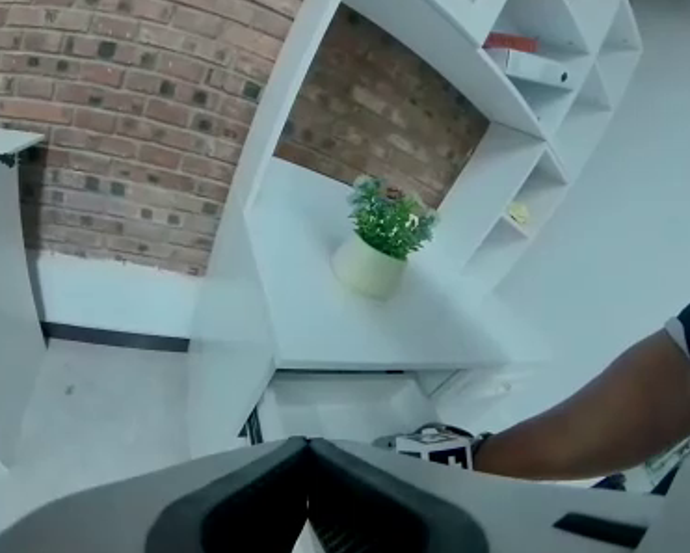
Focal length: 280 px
Prompt: Could you tell me how far apart pixel x=493, y=172 and pixel x=250, y=170 really are?
(a) 762 mm (b) 385 mm
Response: a

Prompt: Please report the distance between the lens and pixel x=250, y=170.
(a) 249 mm (b) 548 mm
Response: b

Prompt: I'm trying to tell which is farther from the camera, pixel x=335, y=131 or pixel x=384, y=382.
(a) pixel x=335, y=131 (b) pixel x=384, y=382
Response: a

Prompt: how much deeper in the frame is pixel x=493, y=172 than pixel x=79, y=164
(a) 667 mm (b) 167 mm (c) 334 mm
Response: c

